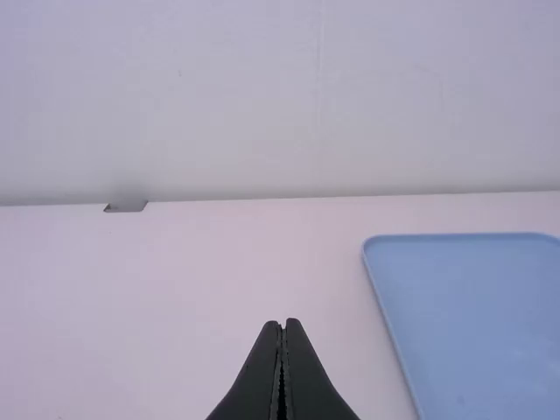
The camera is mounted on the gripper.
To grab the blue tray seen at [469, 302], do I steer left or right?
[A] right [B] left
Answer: A
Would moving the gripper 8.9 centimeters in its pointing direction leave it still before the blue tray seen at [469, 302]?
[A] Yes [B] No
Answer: A
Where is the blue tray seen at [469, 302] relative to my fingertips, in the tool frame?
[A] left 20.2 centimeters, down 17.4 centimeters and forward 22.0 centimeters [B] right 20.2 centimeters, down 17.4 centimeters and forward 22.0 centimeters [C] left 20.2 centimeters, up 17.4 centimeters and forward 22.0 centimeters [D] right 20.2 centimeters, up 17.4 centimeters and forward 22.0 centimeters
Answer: B
